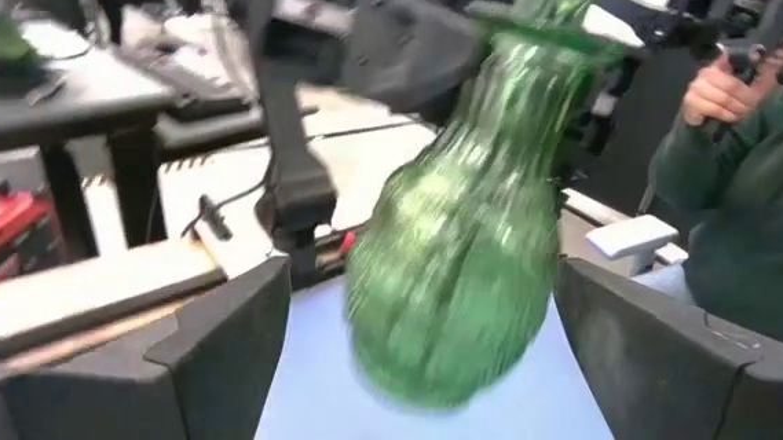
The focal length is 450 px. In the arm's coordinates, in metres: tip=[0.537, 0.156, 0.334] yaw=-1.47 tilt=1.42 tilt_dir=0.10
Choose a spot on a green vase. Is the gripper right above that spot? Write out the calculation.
Green vase: at (453, 260)
Spot straight below the gripper: (416, 355)
Gap right in the image ~ 0.008 m
Gap up in the image ~ 0.011 m
Image right, in the arm's axes = (cos(yaw), sin(yaw)) = (cos(-1.47), sin(-1.47)) = (0.101, -0.995)
Image up, in the arm's axes = (-sin(yaw), cos(yaw)) = (0.995, 0.101)
Move = gap right * image right + gap up * image up = 0.008 * (0.101, -0.995) + 0.011 * (0.995, 0.101) = (0.012, -0.007) m
Goal = tip + move = (0.537, 0.156) + (0.012, -0.007) = (0.549, 0.149) m
Length of the move = sqrt(0.012**2 + (-0.007)**2) = 0.014 m
Lined up (within 0.02 m)? 0.014 < 0.02, so yes
